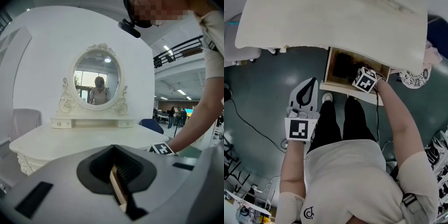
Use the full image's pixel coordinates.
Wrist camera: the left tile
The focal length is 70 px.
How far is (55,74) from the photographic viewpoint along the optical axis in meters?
0.411

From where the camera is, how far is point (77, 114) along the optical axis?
19.80 inches

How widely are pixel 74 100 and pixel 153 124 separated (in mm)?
914

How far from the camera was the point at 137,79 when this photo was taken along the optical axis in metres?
0.656

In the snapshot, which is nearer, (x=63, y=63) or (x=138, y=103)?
(x=63, y=63)

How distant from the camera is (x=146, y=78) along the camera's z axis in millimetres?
712

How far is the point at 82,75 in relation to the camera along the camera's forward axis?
499 mm

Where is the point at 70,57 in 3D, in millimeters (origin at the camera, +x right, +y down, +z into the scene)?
(-366, -485, 427)

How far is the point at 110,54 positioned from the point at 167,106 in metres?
5.820

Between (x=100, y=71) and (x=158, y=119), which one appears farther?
(x=158, y=119)

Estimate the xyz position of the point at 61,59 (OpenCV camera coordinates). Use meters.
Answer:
(-0.441, -0.463, 0.404)

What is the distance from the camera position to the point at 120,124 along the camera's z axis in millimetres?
530

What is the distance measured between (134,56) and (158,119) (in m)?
4.427

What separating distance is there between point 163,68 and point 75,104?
3192 mm

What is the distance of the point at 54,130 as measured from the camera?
0.347 m

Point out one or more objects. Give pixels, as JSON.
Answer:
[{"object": "mirror", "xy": [98, 83]}]

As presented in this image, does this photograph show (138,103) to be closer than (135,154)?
No

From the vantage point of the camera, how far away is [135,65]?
634mm
